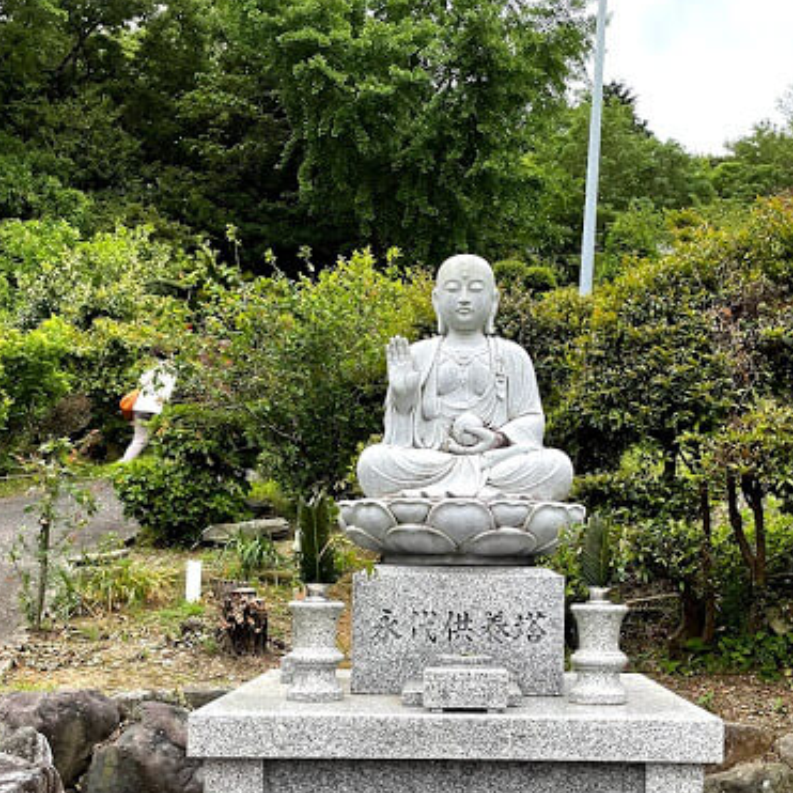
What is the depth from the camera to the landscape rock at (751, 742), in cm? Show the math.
Opposite edges: (724, 738), (775, 738)
Actual size parallel to the image plane ≈ 30.7 cm
Size in the image = 775 - 724 = 51 px
Focal length ≈ 1080 px
Distance from the camera = focal length × actual size / size in the image = 1080 × 30.7 / 51 = 650.1 cm
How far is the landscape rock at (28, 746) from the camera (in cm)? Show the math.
Opposite edges: (0, 741), (53, 766)
Actual size parallel to the image plane ≈ 31.1 cm
Size in the image = √((53 - 0)² + (766 - 741)²) = 59 px
Distance from the camera = focal length × actual size / size in the image = 1080 × 31.1 / 59 = 569.3 cm
